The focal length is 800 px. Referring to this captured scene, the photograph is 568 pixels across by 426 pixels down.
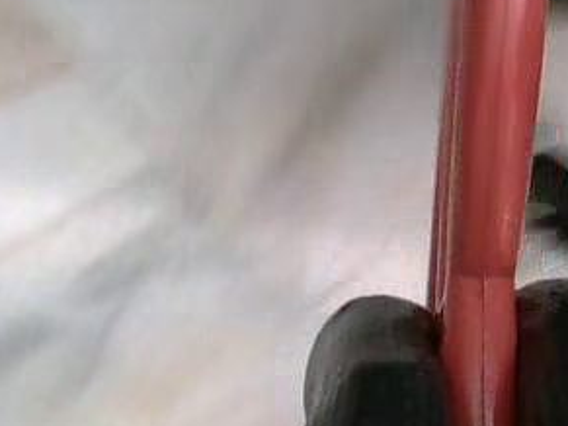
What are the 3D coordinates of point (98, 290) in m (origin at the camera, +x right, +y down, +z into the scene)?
(-0.153, 0.067, 0.693)

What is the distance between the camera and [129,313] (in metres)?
0.688

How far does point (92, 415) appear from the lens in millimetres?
669

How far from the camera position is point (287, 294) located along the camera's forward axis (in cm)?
69.2

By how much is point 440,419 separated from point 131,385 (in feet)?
2.089

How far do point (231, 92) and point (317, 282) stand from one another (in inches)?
7.79

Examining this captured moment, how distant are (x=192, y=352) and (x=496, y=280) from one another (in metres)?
0.620

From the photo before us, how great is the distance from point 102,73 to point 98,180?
0.350 feet

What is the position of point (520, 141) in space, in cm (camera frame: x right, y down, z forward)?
(2.4, -0.7, 7.8)

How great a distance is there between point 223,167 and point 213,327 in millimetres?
144

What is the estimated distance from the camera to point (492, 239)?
7.8 cm

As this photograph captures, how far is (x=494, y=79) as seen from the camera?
0.253 ft

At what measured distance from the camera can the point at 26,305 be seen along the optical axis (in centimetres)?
69.1

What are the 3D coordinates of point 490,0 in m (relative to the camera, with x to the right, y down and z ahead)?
(0.020, -0.021, 0.077)

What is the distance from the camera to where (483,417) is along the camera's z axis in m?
0.069

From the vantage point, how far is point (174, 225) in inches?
27.82

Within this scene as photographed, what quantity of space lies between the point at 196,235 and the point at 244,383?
5.32 inches

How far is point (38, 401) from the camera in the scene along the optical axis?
672mm
